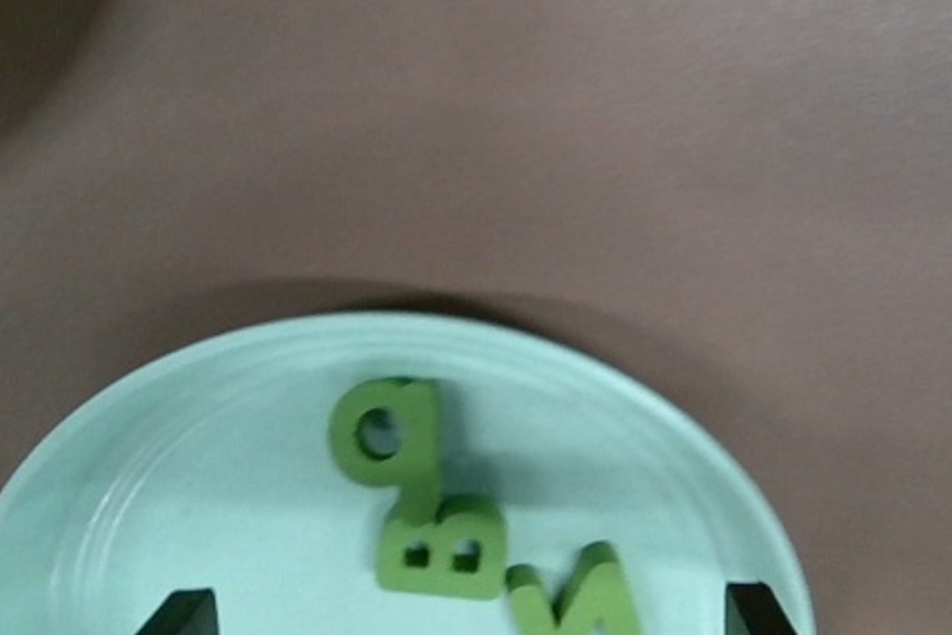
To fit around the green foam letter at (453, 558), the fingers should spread 0.03 m.
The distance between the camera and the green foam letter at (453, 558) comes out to 0.21 m.
